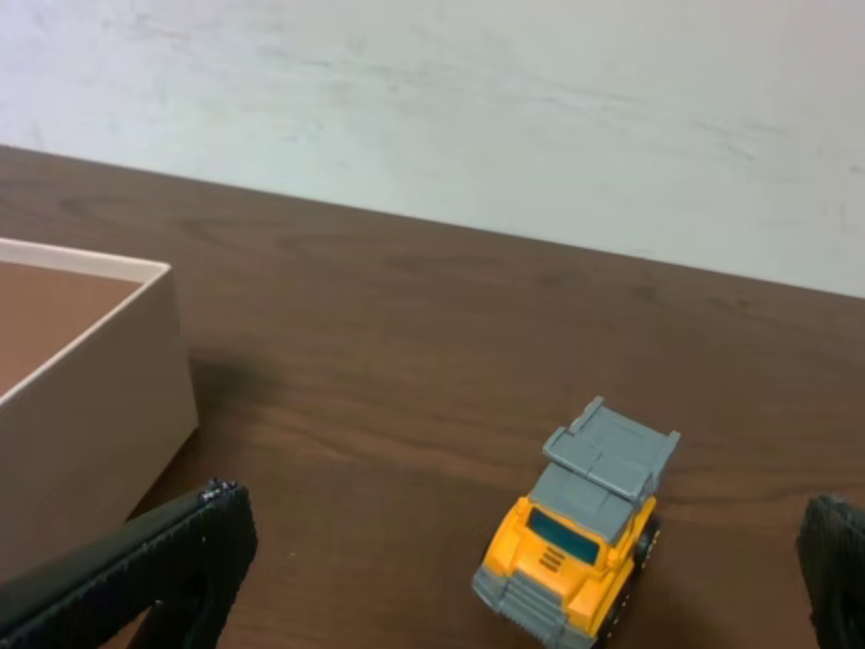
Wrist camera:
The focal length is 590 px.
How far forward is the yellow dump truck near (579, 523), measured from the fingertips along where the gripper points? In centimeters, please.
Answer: 10.6 centimeters ahead.
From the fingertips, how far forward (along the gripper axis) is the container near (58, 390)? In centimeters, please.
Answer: About 10.8 centimeters, forward only.
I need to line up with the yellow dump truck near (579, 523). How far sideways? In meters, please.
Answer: About 0.023 meters to the right, I think.
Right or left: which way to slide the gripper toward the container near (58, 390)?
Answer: I'd say left.
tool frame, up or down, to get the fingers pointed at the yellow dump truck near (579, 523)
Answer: Move down.
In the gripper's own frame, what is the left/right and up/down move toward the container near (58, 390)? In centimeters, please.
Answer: Move 16.9 centimeters to the left and 3.9 centimeters down.
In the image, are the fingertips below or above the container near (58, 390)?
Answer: In the image, the fingertips are below the container near (58, 390).
